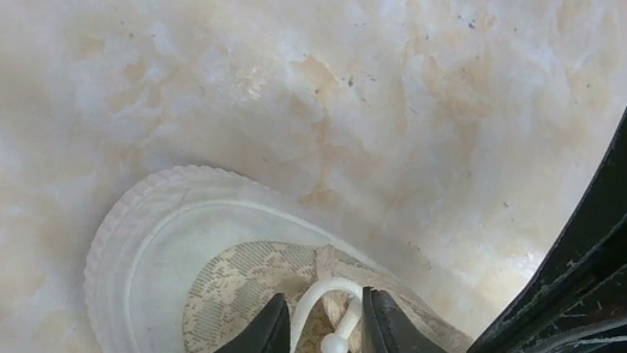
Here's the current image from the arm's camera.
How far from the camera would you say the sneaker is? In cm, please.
17
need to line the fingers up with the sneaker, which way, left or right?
left
